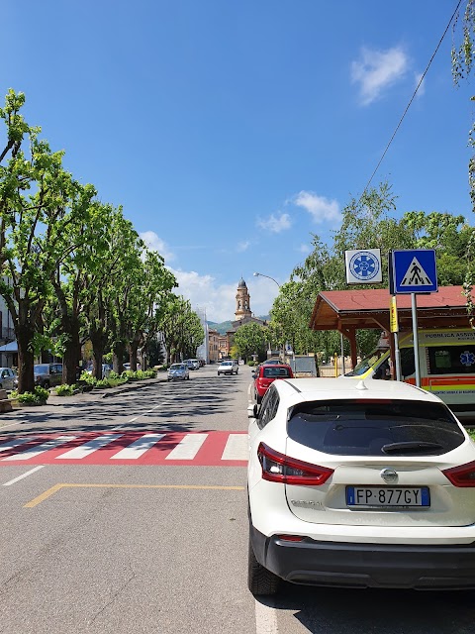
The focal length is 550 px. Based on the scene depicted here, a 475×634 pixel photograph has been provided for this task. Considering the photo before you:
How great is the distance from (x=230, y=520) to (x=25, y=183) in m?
17.4

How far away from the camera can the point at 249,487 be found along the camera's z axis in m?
4.03

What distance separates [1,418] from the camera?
1855 centimetres

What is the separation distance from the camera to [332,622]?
11.7 ft

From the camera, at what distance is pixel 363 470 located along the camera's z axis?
3.44 meters

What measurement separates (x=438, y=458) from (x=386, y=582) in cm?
81

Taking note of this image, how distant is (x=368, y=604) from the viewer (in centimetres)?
385

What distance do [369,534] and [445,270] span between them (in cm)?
3874

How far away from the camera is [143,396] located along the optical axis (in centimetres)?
2878

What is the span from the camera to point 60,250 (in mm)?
23953

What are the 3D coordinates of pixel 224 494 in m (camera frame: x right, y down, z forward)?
(-0.17, 2.28, 7.08)

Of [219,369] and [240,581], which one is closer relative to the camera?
[240,581]

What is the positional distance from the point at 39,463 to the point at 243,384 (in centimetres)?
3026

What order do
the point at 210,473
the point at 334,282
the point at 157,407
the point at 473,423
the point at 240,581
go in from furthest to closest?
the point at 334,282 > the point at 157,407 > the point at 473,423 > the point at 210,473 > the point at 240,581

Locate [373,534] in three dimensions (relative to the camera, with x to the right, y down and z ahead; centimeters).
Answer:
(82, 131, 332)

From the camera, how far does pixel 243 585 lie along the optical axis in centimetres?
414

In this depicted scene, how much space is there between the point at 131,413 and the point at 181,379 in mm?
32448

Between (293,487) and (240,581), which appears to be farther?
(240,581)

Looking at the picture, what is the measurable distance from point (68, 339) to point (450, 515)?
27.7 meters

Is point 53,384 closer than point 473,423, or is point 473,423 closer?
point 473,423

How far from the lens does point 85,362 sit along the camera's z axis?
7362 centimetres

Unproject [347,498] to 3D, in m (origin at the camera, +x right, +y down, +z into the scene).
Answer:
(0.69, 1.13, 3.44)

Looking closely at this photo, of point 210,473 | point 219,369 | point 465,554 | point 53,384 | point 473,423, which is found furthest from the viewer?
point 219,369
